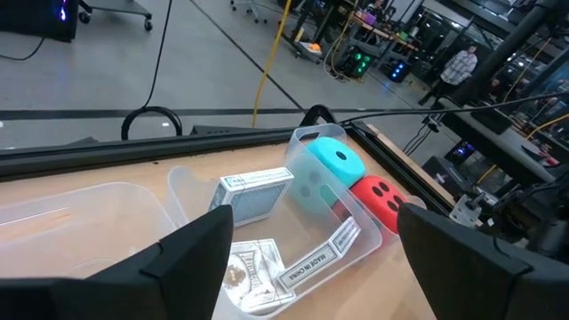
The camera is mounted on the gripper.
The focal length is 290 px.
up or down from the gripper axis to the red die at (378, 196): Down.
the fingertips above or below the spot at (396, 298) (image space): Above.
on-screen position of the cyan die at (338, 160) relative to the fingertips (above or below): Above.
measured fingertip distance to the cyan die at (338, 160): 0.275 meters.
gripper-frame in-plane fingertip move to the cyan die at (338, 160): 0.056 meters right, then 0.070 meters down.
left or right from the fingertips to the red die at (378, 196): Right.
